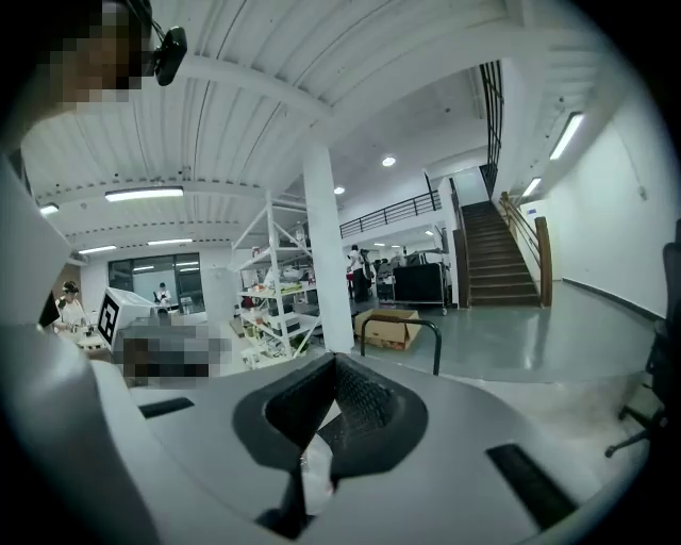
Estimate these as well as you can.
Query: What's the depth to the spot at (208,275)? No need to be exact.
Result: 4.7 metres
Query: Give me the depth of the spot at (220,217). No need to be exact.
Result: 3.5 metres
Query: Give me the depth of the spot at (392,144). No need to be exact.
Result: 4.8 metres
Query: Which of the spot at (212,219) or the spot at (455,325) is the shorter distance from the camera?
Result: the spot at (455,325)
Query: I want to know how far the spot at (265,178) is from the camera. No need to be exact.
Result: 2.4 metres
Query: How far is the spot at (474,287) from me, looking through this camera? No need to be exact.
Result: 2.4 metres
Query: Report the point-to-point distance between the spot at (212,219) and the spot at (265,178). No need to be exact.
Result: 2.2 metres
